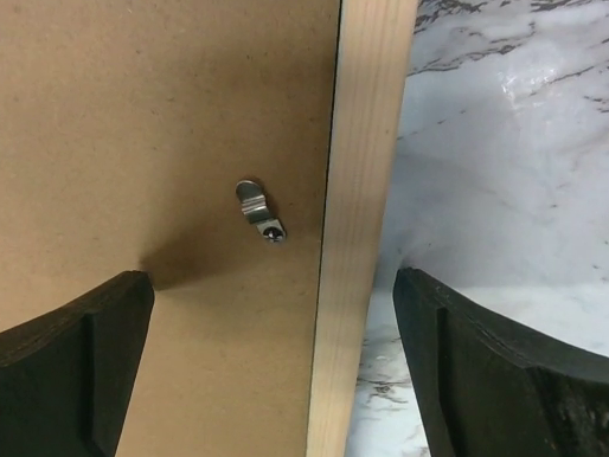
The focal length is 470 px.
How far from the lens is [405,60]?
10.4 centimetres

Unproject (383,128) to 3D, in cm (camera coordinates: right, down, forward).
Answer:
(1.9, -2.4, 11.2)

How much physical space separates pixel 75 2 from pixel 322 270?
0.10 meters

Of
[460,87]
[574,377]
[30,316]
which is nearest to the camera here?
[574,377]

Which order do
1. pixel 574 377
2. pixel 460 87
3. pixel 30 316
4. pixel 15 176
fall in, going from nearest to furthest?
pixel 574 377, pixel 460 87, pixel 15 176, pixel 30 316

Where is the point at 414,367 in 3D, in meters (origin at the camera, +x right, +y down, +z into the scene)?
(0.031, 0.040, 0.135)

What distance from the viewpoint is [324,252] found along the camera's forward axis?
0.13m

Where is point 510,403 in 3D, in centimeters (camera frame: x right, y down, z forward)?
(3.3, 2.8, 7.7)

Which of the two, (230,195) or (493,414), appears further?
(230,195)

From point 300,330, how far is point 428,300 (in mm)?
57

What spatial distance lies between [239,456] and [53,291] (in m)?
0.11

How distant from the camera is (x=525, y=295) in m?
0.15

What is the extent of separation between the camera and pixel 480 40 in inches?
4.32

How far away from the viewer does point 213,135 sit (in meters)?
0.13

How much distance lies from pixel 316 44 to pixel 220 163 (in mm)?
42

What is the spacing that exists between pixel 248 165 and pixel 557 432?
95mm

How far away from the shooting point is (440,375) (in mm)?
112

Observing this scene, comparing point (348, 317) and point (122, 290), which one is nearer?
point (122, 290)

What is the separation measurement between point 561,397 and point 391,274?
9.1cm

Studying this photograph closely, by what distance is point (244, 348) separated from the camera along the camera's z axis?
0.557ft

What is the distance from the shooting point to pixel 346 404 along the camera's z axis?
6.74 inches

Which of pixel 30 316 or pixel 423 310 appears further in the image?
pixel 30 316

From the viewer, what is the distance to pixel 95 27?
114 millimetres
